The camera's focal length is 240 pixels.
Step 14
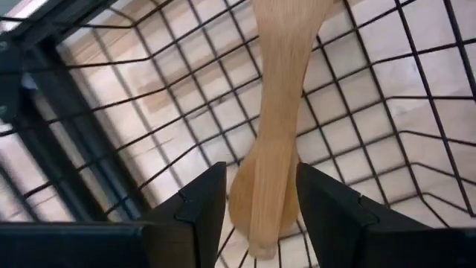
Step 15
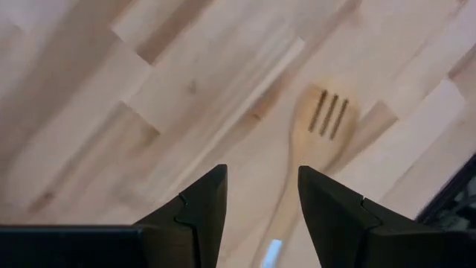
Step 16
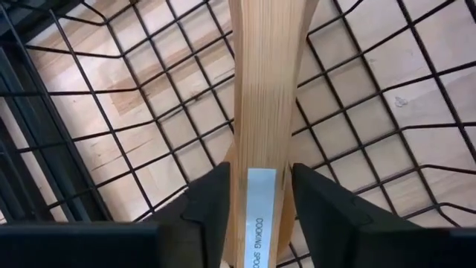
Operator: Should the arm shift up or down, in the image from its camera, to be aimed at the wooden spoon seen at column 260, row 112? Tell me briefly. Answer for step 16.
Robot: Needs to go up.
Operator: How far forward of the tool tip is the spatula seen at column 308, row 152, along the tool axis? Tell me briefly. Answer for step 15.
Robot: Close to 12.0 cm.
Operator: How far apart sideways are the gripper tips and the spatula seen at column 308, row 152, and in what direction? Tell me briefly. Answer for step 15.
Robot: 5.7 cm to the right, roughly.
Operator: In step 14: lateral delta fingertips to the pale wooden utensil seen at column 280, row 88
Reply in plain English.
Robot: Roughly 1.1 cm to the right for the pale wooden utensil seen at column 280, row 88.
